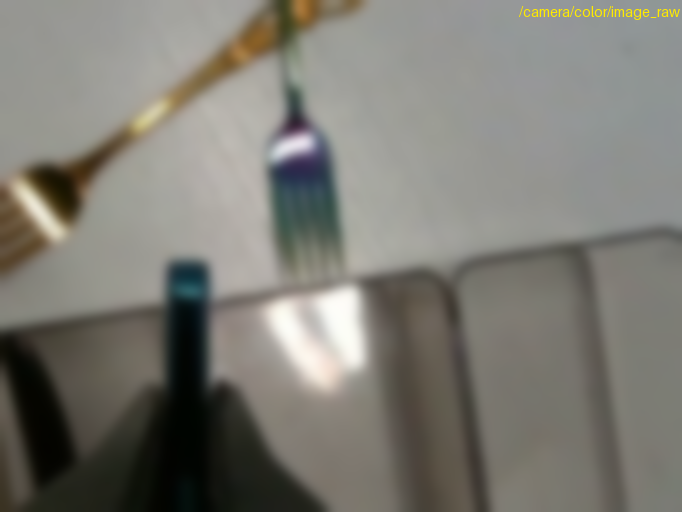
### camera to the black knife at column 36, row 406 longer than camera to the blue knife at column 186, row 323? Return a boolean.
True

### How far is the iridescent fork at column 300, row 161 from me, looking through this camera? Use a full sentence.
From the viewpoint of this photo, the iridescent fork at column 300, row 161 is 298 mm away.

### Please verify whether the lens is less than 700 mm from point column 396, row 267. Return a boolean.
True

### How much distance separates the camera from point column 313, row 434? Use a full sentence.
Point column 313, row 434 lies at roughly 296 mm from the camera.

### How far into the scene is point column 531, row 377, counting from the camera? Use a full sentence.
As far as I can tell, point column 531, row 377 is 314 mm from the camera.

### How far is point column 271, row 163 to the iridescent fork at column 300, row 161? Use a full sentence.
Between point column 271, row 163 and the iridescent fork at column 300, row 161, the distance is 11 mm.

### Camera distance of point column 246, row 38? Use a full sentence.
The camera is separated from point column 246, row 38 by 296 mm.

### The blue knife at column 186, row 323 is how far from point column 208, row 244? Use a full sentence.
A string stretched from point column 208, row 244 to the blue knife at column 186, row 323 would measure 165 mm.

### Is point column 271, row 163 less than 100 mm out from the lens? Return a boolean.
False

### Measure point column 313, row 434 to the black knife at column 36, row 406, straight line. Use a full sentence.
Point column 313, row 434 and the black knife at column 36, row 406 sit about 103 mm from each other.

